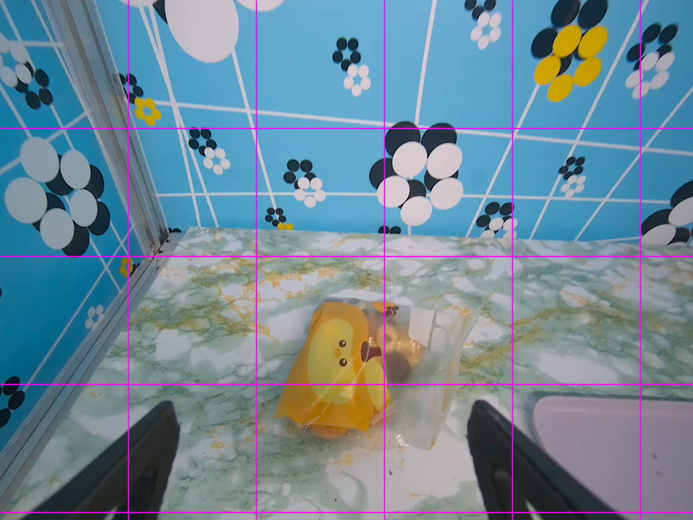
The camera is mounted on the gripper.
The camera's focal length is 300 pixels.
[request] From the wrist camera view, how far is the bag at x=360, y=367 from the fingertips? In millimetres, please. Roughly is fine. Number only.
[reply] 219
